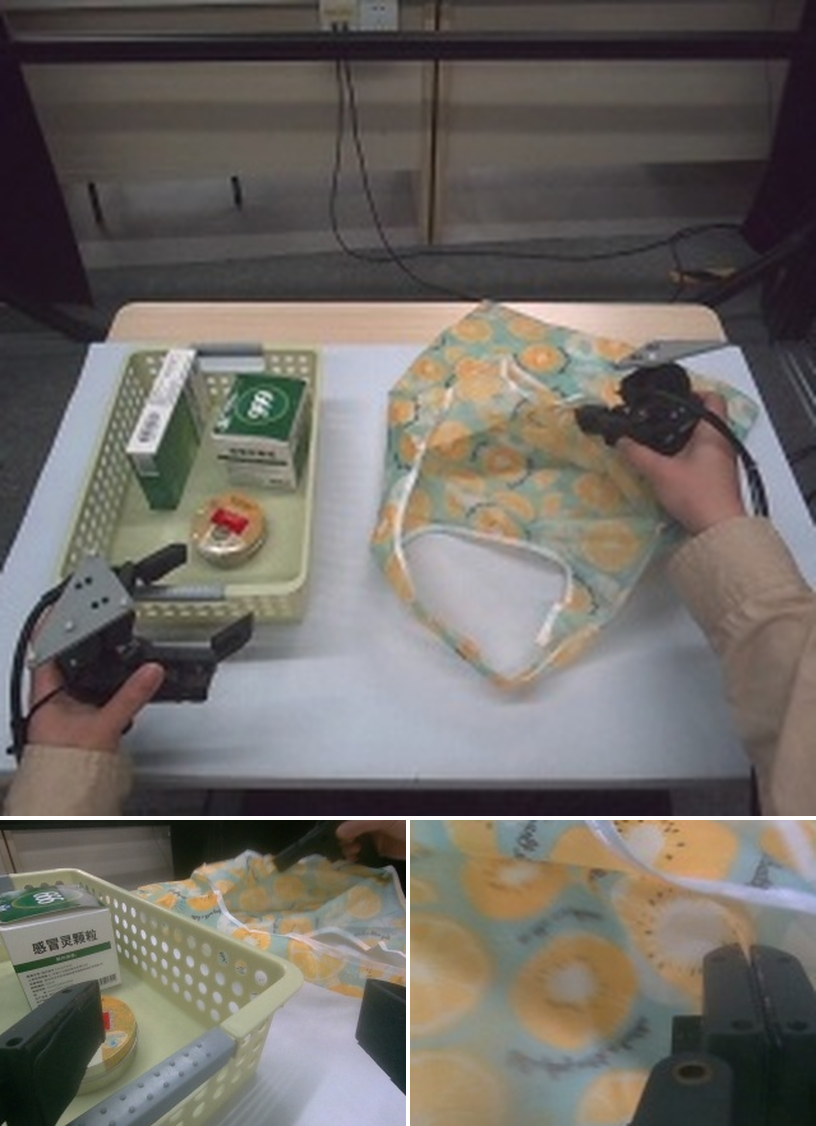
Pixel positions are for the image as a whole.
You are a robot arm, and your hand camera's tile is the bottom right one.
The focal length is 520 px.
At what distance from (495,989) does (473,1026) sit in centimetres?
1.3

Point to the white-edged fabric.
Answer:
(733, 924)

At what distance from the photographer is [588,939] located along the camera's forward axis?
178 millimetres

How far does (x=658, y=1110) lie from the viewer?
6.4cm

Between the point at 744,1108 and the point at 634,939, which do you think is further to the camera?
the point at 634,939

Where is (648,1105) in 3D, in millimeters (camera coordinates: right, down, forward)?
(5, 16, 65)

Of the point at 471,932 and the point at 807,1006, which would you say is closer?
the point at 807,1006

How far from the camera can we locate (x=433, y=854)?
8.11 inches

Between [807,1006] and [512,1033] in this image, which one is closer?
[807,1006]

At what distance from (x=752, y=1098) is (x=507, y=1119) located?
92 mm

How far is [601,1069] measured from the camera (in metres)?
0.161

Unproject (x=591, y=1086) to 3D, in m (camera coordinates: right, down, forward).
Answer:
(-0.006, 0.033, 0.157)

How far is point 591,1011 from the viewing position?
170 mm

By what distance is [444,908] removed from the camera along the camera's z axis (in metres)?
0.196

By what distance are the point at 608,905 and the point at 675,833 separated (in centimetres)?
4.5

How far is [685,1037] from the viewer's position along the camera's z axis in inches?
3.52

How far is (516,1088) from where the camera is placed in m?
0.161

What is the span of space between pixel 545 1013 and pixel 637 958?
1.34 inches
